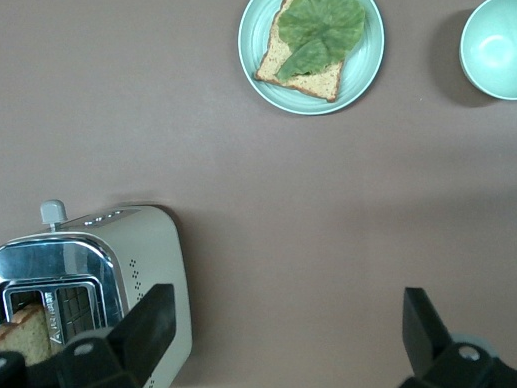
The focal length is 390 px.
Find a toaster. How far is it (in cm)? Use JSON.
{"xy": [89, 267], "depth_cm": 41.1}
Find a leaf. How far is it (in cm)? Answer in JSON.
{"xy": [321, 27], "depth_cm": 52.8}
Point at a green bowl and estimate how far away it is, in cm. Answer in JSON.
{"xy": [516, 38], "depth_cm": 52.4}
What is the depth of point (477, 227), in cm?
56.0
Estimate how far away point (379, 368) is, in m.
0.581
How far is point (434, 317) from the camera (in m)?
0.127
